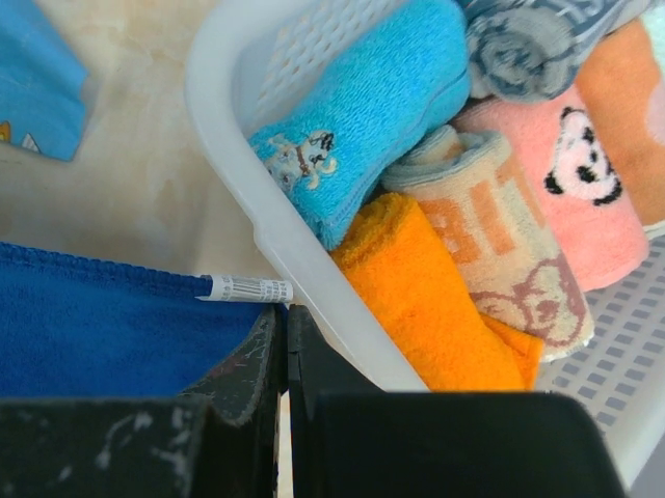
Guess how far the spot at <594, 286> is from the lens. Report lengths in inches. Leave out the unit. 11
Order the spot at <512, 343> and the towel at <17, 333> by distance to the camera: which is closest? towel at <17, 333>
What's the camera depth reading for the spot at <331, 140> in inches? Leave out the unit. 7
what depth is the white label at <244, 288> at
Report lengths in inches. Leave out the unit. 6
depth from camera for the spot at <254, 398>
Report lengths in inches. Leave out the unit. 3
How far is the spot at <52, 315> from where the picture was taken in inches? Leave out the unit. 6
camera to the spot at <102, 459> distance pls
Report lengths in inches. Leave out the unit. 1
What depth does the camera see the spot at <601, 419> at in inches? Leave out the unit. 9
